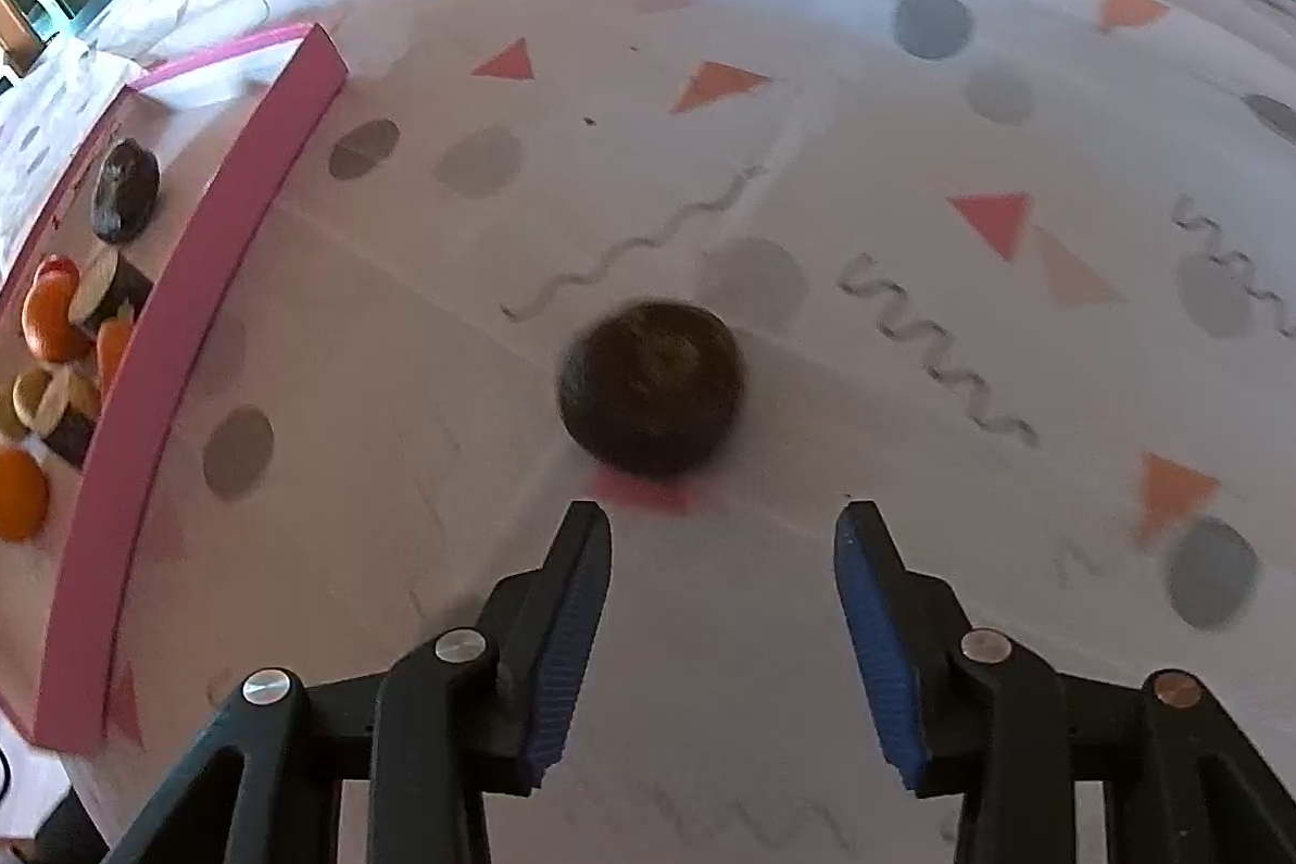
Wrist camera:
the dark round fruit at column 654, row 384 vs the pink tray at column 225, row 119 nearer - The dark round fruit.
